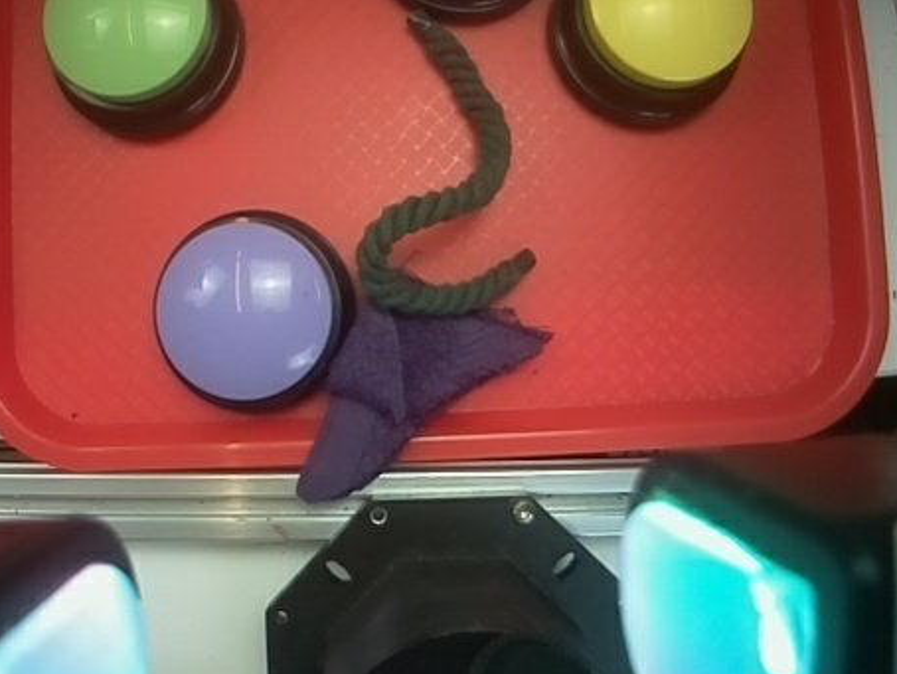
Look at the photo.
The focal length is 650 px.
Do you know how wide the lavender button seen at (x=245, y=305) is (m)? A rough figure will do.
~0.08 m
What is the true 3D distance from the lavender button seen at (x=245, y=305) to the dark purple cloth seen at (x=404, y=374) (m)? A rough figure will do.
~0.07 m
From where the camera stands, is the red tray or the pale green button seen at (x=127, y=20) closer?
the pale green button
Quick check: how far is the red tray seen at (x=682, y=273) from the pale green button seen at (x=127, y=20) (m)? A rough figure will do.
~0.26 m
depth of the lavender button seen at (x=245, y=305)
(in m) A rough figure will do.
~0.25 m
